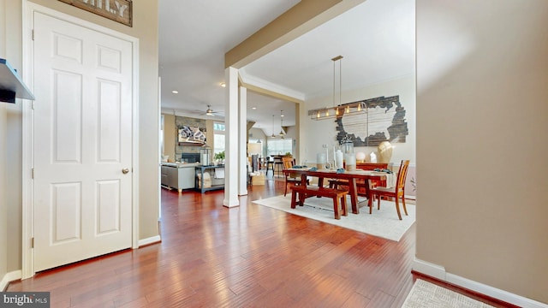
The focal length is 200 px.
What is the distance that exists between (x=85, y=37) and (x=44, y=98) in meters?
0.69

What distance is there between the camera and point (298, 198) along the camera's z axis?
15.3 ft

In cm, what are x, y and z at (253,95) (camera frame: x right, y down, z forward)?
(-71, -197, 677)

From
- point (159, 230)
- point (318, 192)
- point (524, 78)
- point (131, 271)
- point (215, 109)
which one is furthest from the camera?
point (215, 109)

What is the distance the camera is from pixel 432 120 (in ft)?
5.49

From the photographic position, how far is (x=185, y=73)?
16.2 feet

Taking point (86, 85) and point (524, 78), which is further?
point (86, 85)

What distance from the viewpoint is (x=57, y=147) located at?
5.92 feet

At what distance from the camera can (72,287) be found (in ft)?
5.04

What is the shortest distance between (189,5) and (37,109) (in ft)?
6.78

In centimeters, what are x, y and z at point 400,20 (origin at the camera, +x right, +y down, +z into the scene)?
(178, -188, 284)

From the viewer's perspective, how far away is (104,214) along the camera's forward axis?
2.04 m

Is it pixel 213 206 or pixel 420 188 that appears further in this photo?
pixel 213 206

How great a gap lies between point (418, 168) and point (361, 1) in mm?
1849

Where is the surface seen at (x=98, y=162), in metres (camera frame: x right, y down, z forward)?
(-1.74, 0.09, 2.00)

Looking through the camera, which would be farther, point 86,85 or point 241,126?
point 241,126

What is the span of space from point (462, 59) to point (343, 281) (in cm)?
197

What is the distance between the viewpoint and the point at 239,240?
238cm

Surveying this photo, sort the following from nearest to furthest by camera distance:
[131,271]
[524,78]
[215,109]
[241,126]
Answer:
[524,78] < [131,271] < [241,126] < [215,109]

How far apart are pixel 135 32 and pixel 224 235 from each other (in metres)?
2.55

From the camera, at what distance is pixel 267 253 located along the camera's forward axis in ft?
6.82

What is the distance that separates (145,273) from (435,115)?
2.78 metres

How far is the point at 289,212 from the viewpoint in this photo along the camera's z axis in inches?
141
